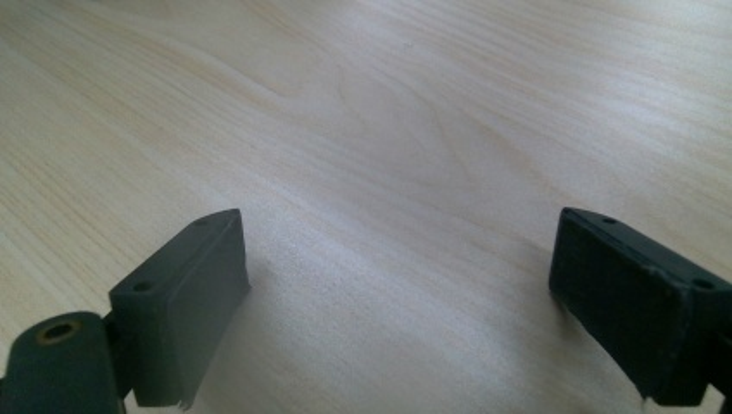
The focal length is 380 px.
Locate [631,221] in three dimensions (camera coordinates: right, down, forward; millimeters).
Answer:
(78, 4, 110)

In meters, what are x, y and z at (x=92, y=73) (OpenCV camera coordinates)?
(-0.102, -0.050, 0.140)

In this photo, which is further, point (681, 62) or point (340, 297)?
point (681, 62)

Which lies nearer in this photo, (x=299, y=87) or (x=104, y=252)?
(x=104, y=252)

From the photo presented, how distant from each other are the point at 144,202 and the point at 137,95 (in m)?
0.047

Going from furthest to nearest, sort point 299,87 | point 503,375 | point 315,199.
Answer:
point 299,87, point 315,199, point 503,375

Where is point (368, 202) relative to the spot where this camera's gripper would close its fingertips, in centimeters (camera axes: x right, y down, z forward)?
(-0.8, -0.8, 0.1)

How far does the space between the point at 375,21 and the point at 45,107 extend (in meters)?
0.126

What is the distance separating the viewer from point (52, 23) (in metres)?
0.153

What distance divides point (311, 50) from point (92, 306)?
111 mm

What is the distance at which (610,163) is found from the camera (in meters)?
0.120

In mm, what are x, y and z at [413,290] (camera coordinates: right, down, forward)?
(13, 23, 101)

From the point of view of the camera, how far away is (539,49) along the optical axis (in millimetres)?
145

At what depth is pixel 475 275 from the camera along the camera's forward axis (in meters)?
0.102

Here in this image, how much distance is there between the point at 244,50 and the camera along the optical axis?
5.70 inches

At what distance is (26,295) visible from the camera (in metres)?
0.100

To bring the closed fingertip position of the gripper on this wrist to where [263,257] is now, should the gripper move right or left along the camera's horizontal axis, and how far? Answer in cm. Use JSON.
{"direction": "left", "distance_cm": 3.7}

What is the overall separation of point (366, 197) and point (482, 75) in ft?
0.221

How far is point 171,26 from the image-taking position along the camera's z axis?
0.499 feet

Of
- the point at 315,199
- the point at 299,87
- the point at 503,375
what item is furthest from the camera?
the point at 299,87

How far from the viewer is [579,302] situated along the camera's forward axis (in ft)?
0.261

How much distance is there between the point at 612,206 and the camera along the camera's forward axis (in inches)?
4.43

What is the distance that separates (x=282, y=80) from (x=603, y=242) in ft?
0.374

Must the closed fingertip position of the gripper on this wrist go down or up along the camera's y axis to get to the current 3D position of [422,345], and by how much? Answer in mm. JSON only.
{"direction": "down", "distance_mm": 28}

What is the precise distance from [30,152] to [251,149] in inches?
2.87

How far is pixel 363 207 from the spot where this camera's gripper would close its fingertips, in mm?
11

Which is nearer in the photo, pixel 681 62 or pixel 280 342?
pixel 280 342
